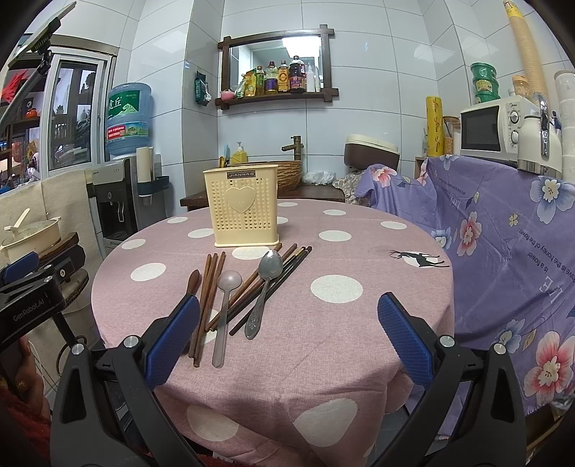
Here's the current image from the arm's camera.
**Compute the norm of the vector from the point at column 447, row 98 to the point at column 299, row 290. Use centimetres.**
~142.9 centimetres

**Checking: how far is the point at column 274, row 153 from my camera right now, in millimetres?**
~1313 millimetres

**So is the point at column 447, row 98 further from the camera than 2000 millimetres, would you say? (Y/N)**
N

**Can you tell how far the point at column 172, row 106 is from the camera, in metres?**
~0.914 metres

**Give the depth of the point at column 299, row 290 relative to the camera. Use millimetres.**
~287 millimetres

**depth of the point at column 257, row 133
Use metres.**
~1.287 metres

